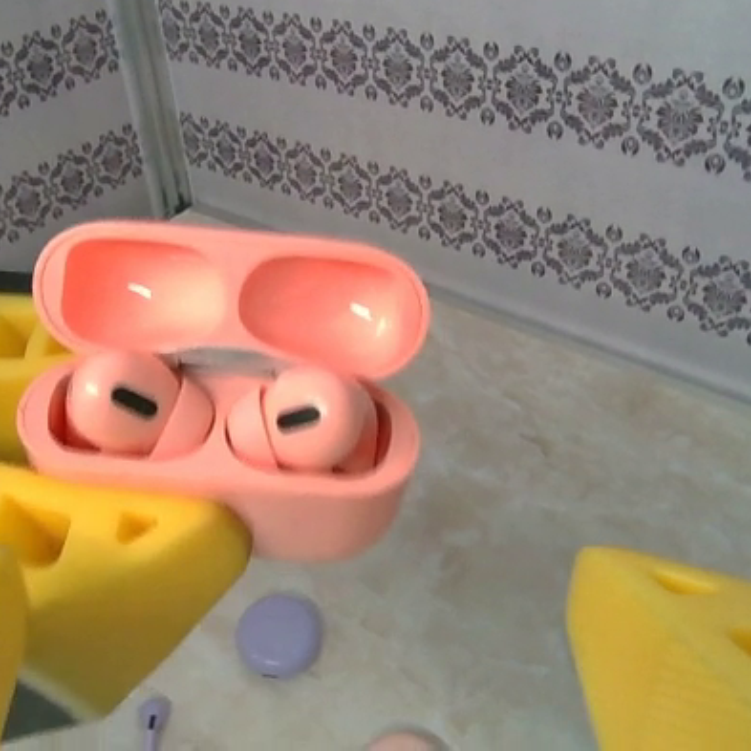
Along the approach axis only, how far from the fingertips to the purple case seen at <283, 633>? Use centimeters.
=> Roughly 24.4 centimeters
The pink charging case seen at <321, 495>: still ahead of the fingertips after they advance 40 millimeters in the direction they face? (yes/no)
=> No
